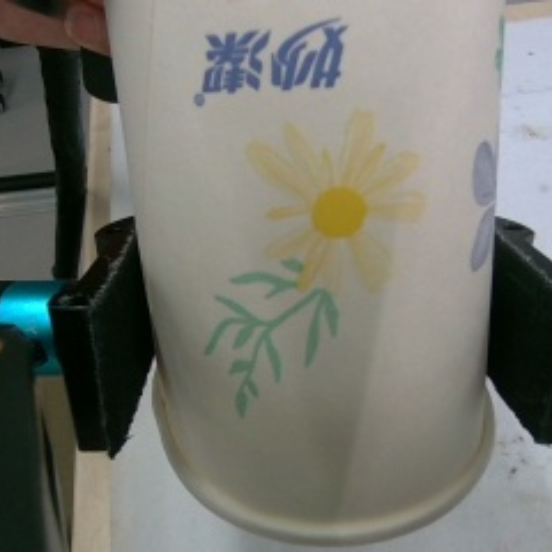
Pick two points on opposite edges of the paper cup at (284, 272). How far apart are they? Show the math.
Physical size ~ 5.8 cm
Edges: (146, 272), (488, 272)
Size in pixels = 488 - 146 = 342 px
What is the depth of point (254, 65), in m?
0.065
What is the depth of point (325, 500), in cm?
8.3
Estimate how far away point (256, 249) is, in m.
0.073
